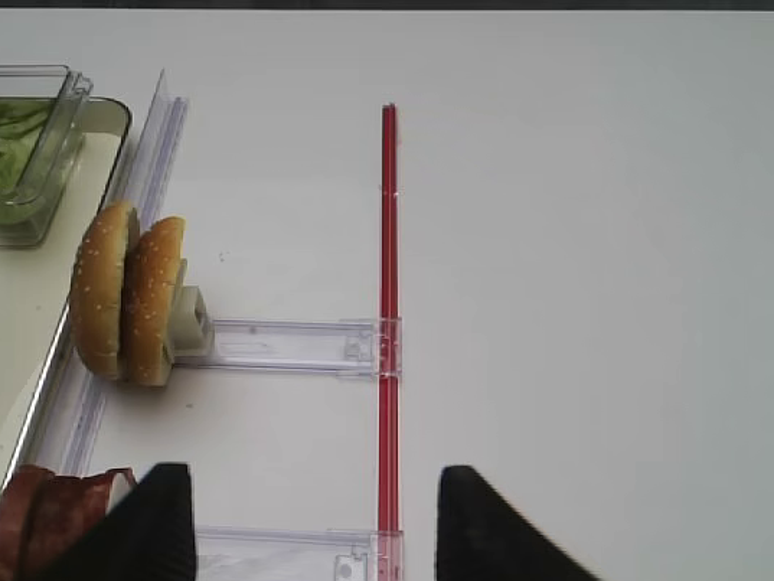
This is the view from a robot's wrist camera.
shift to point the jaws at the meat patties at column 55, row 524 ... left 0.107 meters, then down 0.110 meters
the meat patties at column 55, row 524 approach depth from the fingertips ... 0.144 meters
